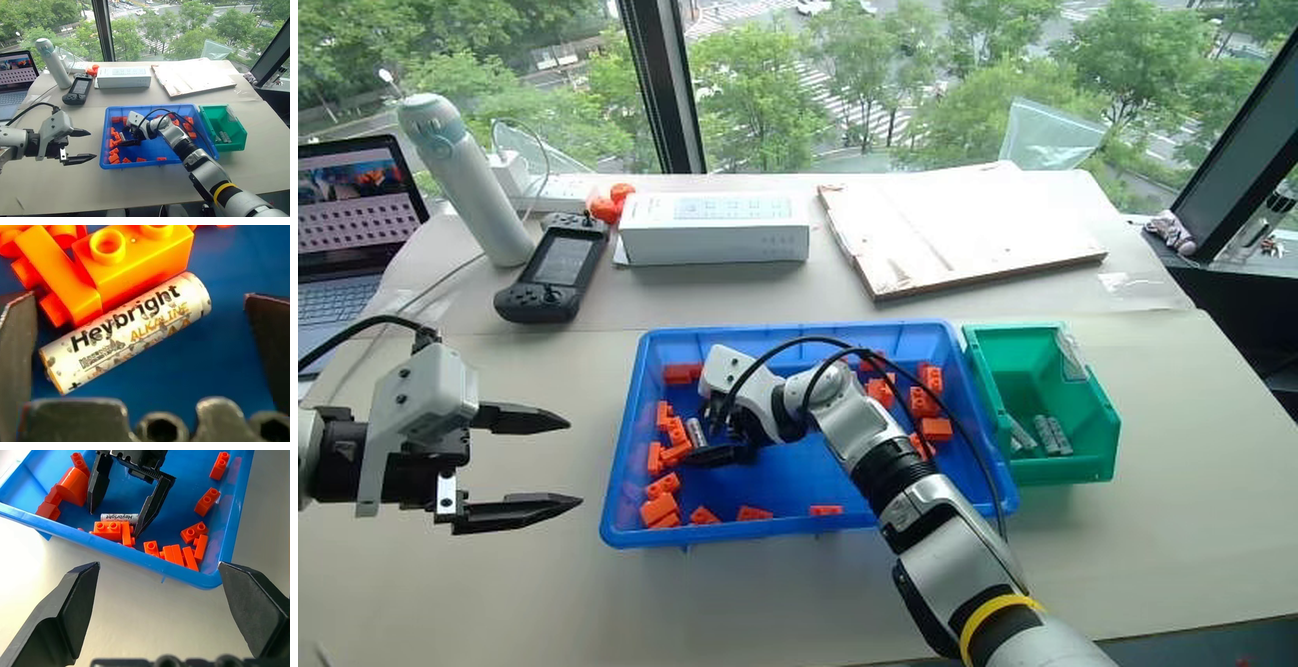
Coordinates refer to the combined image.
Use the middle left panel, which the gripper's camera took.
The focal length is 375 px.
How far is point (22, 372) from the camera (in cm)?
8.6
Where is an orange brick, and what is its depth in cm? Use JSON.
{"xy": [137, 248], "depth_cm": 10.2}
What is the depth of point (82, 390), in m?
0.11
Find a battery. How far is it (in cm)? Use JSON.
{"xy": [125, 317], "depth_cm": 10.4}
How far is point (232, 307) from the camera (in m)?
0.12
